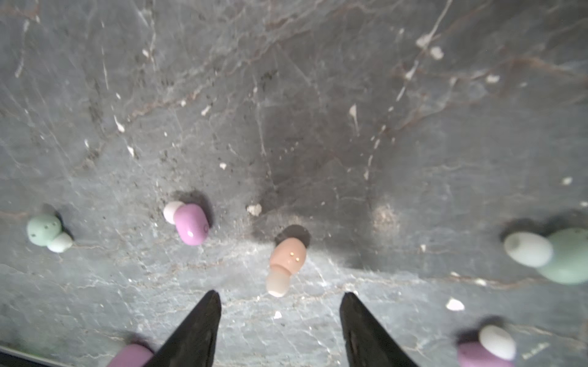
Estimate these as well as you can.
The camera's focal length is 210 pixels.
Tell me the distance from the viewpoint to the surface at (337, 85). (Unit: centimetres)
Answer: That's 8.3 centimetres.
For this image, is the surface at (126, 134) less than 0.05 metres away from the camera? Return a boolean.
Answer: False
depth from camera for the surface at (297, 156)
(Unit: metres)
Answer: I'd estimate 0.096 metres.
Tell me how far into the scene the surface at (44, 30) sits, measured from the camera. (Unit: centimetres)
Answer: Approximately 10.1 centimetres.
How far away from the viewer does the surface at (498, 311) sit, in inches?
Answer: It's 4.0 inches away.
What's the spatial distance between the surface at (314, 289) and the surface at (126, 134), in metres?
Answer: It's about 0.134 metres.
